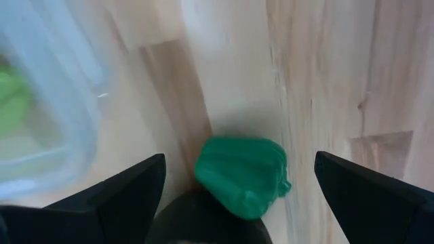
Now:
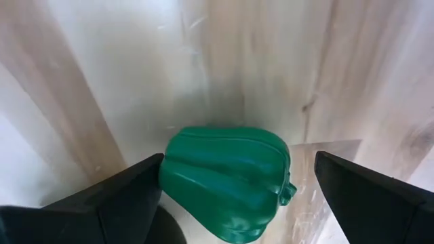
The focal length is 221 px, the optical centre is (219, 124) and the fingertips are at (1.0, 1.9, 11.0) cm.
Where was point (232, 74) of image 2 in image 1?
[303, 85]
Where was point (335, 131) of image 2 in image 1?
[388, 124]
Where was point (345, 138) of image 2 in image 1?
[398, 130]
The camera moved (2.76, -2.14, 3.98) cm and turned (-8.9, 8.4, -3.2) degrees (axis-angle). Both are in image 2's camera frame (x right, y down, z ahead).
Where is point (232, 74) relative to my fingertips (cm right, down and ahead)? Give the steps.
In image 1: (303, 85)
Lens distortion: small
Without the rotation = (303, 85) rotated by (8.9, -8.4, 3.2) degrees = (273, 55)
Disparity in x = 273 - 232 = 41 px
Pixels from centre = 273 - 219 = 54 px
Depth = (focal length * move right - pixels from centre * move ahead) / disparity = (221 * 2.76 - 54 * 3.98) / 41 = (609.96 - 214.92) / 41 = 395.04 / 41 = 9.6 cm
Right of the camera = (x - centre x) * depth / focal length = (232 - 219) * 9.6 / 221 = 0.6 cm
Down from the camera = (y - centre y) * depth / focal length = (74 - 124) * 9.6 / 221 = -2.2 cm
Offset = (right, down, depth) - fingertips = (0.6, -2.2, 9.6) - (1.0, 1.9, 11.0) = (-0.4, -4.1, -1.4) cm
Would the fingertips close on that exact spot? no
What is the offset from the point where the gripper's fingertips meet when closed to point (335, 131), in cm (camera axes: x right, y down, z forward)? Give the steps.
In image 1: (388, 124)
Lens distortion: small
Without the rotation = (388, 124) rotated by (8.9, -8.4, 3.2) degrees = (343, 99)
Disparity in y = 99 - 131 = -32 px
Pixels from centre = 99 - 124 = -25 px
Depth = (focal length * move down - pixels from centre * move ahead) / disparity = (221 * (-2.14) - (-25) * 3.98) / (-32) = (-472.94 - (-99.5)) / (-32) = -373.44 / (-32) = 11.7 cm
Right of the camera = (x - centre x) * depth / focal length = (335 - 219) * 11.7 / 221 = 6.1 cm
Down from the camera = (y - centre y) * depth / focal length = (131 - 124) * 11.7 / 221 = 0.4 cm
Offset = (right, down, depth) - fingertips = (6.1, 0.4, 11.7) - (1.0, 1.9, 11.0) = (5.1, -1.5, 0.7) cm
Would the fingertips close on that exact spot? no
